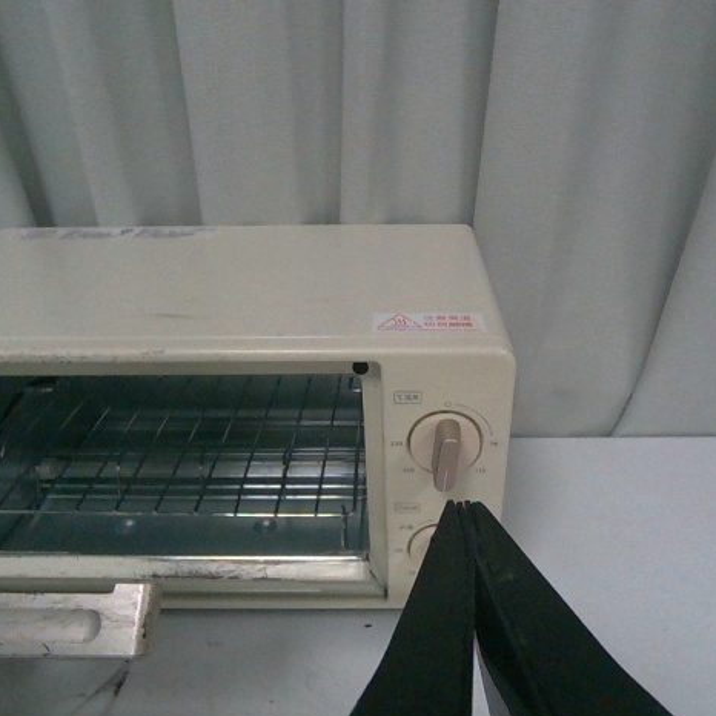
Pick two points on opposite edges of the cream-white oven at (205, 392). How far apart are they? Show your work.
Actual size ≈ 25.4 cm
Endpoints: (204, 228), (207, 606)
Size in pixels = √((207 − 204)² + (606 − 228)²) = 378 px
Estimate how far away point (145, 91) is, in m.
0.410
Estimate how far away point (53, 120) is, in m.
0.437
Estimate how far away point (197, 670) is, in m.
0.362
